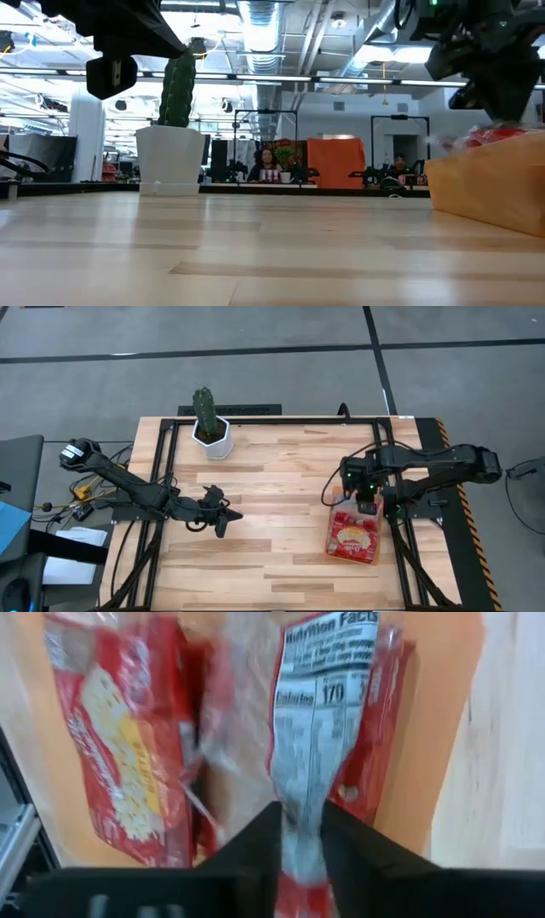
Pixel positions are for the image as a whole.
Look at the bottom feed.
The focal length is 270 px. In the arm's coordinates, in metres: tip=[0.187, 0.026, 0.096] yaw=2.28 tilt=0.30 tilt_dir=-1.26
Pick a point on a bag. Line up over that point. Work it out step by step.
Bag: at (111, 747)
Going straight down, the gripper lands at: (301, 812)
Offset right in the picture ≈ -0.117 m
Offset up in the picture ≈ 0.015 m
Picture right, in the arm's axes = (cos(yaw), sin(yaw)) = (cos(2.28), sin(2.28)) = (-0.651, 0.759)
Picture up, in the arm's axes = (-sin(yaw), cos(yaw)) = (-0.759, -0.651)
Move = offset right · picture right + offset up · picture up = -0.117 · (-0.651, 0.759) + 0.015 · (-0.759, -0.651) = (0.065, -0.099) m
New position = tip + move = (0.187, 0.026) + (0.065, -0.099) = (0.252, -0.073) m
Distance to move = √(0.065² + (-0.099)²) = 0.118 m
Lined up already (within 0.02 m)? 0.118 ≥ 0.02, so no
